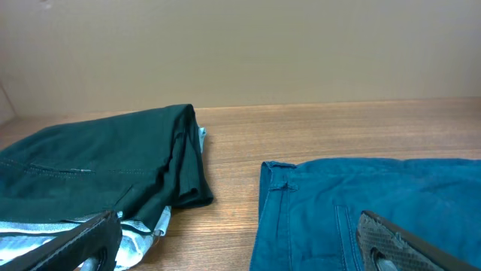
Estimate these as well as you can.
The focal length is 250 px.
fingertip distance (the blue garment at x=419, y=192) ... 33.1 centimetres
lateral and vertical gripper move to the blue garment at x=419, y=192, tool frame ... right by 23.8 centimetres, down by 13.6 centimetres
